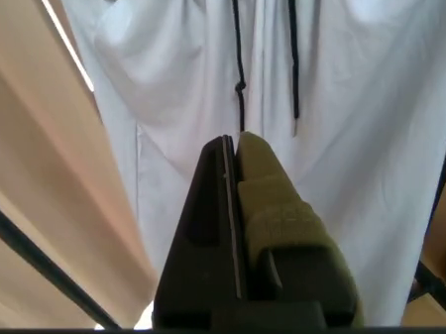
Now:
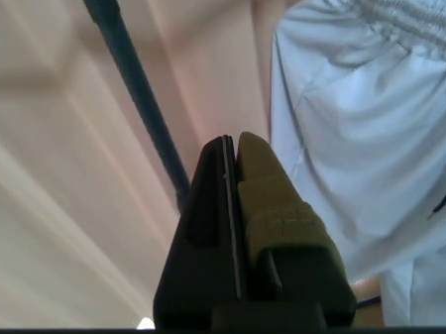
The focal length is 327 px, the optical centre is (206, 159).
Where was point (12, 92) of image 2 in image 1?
out of view
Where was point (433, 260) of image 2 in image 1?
hidden
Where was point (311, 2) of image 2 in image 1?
out of view
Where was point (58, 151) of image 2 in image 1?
out of view
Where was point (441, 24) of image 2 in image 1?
out of view
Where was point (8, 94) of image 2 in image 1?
out of view
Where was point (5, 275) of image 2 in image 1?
out of view
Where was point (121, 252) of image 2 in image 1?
out of view
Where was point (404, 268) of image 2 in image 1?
hidden
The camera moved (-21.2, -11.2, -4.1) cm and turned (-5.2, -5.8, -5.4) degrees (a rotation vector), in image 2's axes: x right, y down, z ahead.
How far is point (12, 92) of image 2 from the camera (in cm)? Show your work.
Same point in image 1: out of view, so can't triangulate
Depth by eye ~ 45.1 cm
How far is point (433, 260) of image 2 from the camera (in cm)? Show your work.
Same point in image 1: hidden, so can't triangulate
Depth by eye ~ 51.3 cm
